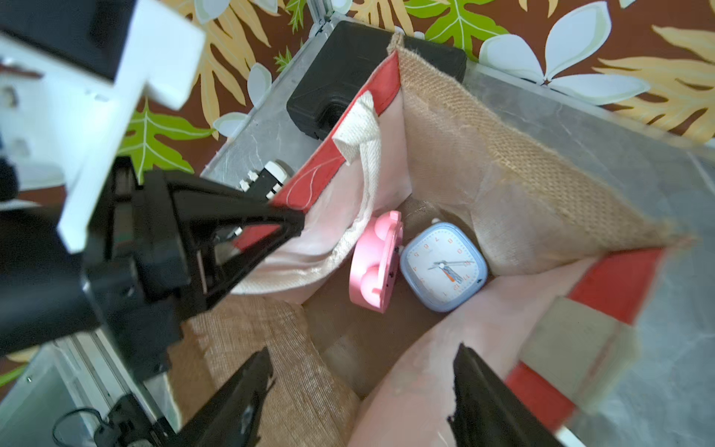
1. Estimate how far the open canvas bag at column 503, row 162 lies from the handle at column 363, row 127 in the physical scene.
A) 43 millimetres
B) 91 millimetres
B) 91 millimetres
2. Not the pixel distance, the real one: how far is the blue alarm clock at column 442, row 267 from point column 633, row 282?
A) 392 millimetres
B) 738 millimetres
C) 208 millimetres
C) 208 millimetres
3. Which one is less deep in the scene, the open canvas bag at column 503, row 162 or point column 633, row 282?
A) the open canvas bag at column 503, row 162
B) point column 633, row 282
B) point column 633, row 282
